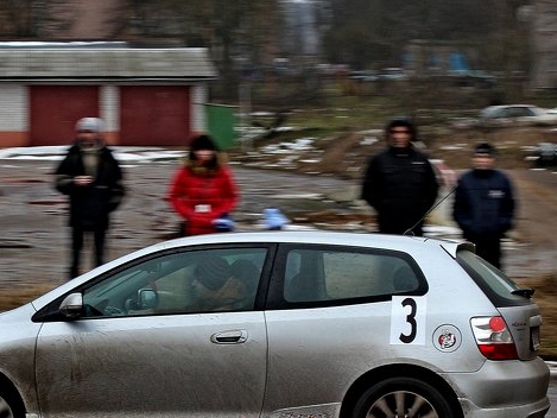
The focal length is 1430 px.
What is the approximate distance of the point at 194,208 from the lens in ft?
45.8

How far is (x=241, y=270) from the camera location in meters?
8.62

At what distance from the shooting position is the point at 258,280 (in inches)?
337

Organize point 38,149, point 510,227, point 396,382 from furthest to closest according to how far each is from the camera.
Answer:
point 38,149 → point 510,227 → point 396,382

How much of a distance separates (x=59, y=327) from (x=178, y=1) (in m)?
61.6

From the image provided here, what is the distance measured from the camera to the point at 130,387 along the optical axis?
8470 mm

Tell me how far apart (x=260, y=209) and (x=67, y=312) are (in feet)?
76.0

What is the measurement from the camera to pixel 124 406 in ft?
27.8

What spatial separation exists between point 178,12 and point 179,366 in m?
63.2

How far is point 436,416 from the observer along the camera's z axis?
8.25 meters

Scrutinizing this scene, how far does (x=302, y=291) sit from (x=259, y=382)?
0.60 m

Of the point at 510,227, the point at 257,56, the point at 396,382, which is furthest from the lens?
the point at 257,56

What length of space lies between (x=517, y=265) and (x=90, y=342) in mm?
13435

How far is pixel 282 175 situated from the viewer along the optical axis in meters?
45.9

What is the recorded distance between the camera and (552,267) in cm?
2128

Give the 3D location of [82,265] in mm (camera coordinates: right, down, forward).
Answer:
(-2526, 727, 18356)

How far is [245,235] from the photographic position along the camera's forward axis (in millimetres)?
8778

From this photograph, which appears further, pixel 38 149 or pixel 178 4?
pixel 178 4

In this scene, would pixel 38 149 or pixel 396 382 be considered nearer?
pixel 396 382

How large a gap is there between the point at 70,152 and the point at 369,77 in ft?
190

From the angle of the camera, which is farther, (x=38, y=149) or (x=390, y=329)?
(x=38, y=149)

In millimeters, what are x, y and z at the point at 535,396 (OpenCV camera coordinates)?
(1516, 1107, 8501)

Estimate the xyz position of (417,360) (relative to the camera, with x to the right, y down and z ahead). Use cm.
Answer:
(80, 87, 825)
